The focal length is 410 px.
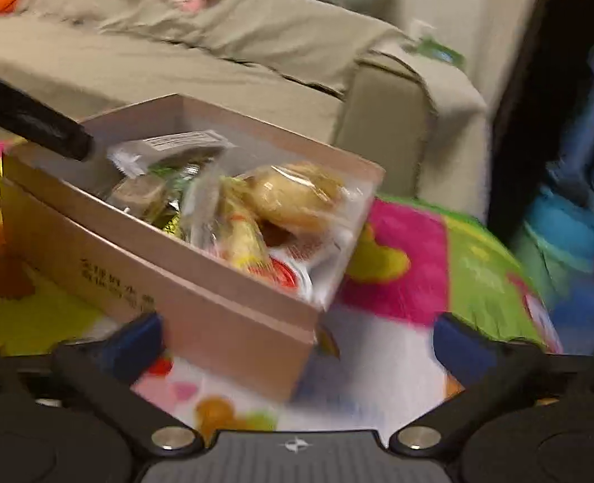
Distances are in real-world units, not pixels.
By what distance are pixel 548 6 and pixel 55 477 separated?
3.791 ft

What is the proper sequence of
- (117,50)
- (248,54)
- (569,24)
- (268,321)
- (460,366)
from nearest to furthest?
(460,366) → (268,321) → (569,24) → (117,50) → (248,54)

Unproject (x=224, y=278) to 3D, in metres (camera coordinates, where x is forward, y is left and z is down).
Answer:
(0.177, 0.031, 0.016)

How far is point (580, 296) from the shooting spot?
5.312ft

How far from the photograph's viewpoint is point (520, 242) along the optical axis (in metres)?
1.27

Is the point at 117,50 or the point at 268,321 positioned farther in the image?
the point at 117,50

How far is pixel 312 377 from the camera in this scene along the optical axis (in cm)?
22.0

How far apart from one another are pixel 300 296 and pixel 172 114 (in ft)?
0.82

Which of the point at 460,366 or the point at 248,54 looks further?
the point at 248,54

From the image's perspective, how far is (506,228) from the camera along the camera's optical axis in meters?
1.23

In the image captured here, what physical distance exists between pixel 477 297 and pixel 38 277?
1.051 ft

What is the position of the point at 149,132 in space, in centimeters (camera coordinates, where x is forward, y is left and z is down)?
(32.3, 12.2, -8.9)

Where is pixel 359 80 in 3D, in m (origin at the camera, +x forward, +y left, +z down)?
(0.676, -0.107, -0.275)

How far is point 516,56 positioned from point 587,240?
63.0 centimetres

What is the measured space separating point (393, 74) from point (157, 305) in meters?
0.60

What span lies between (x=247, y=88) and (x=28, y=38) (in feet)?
2.67

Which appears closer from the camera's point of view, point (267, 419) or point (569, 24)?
point (267, 419)

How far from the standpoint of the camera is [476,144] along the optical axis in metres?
0.65

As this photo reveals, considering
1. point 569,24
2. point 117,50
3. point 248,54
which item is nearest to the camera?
point 569,24

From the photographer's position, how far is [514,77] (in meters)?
0.88

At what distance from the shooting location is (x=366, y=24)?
3.887ft

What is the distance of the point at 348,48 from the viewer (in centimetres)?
121.1

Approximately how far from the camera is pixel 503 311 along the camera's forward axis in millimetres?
312
